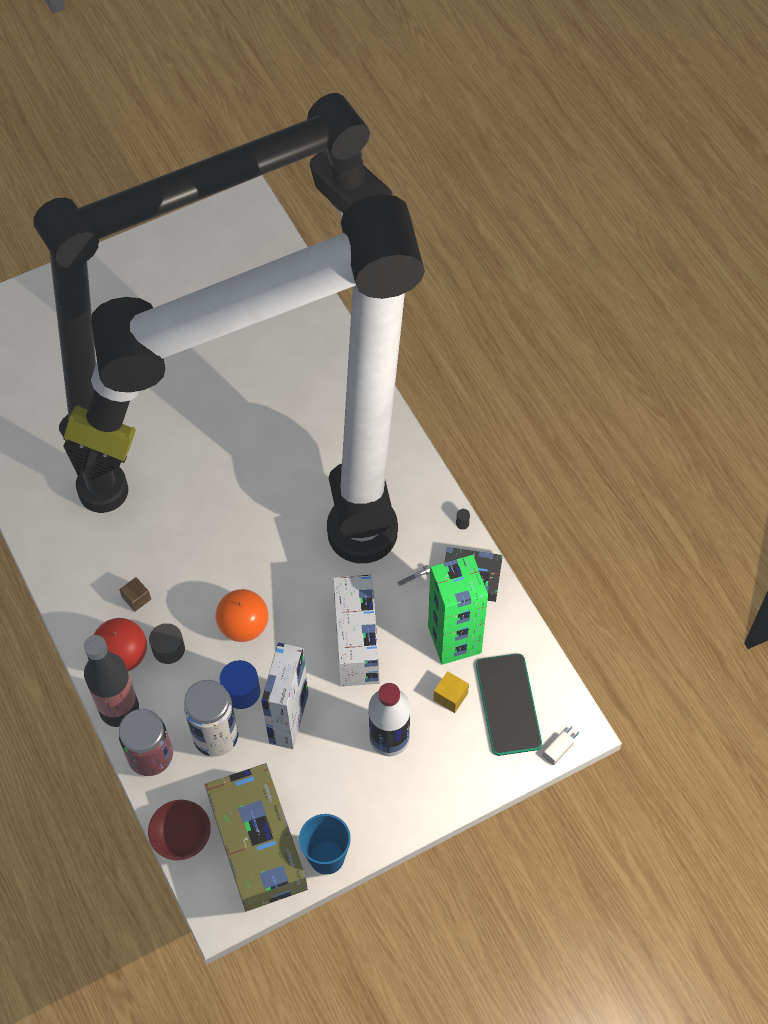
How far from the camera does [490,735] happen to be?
248.2 cm

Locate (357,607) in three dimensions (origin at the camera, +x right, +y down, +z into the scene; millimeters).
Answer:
(-39, 141, 2494)

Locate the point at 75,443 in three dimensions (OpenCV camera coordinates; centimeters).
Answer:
(-41.8, -9.3, 229.1)

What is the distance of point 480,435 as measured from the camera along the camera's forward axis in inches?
135.75

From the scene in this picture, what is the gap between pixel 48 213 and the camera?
212.7cm

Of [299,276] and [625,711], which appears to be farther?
[625,711]

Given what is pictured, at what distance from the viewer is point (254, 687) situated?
2.472 m

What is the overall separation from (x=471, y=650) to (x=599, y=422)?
3.466 feet

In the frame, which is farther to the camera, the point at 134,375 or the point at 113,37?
the point at 113,37

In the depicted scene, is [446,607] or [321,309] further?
[321,309]

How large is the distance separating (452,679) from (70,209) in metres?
0.877

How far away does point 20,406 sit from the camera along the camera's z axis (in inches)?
108.87

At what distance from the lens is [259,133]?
3829 mm

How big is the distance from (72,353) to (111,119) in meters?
1.680

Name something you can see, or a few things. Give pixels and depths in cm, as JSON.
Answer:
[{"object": "cup", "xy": [325, 842], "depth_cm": 241.0}, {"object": "block", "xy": [451, 692], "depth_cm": 248.2}]

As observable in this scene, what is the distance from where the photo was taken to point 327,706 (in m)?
2.513

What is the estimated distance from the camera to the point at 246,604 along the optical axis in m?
2.513

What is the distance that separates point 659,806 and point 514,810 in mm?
264
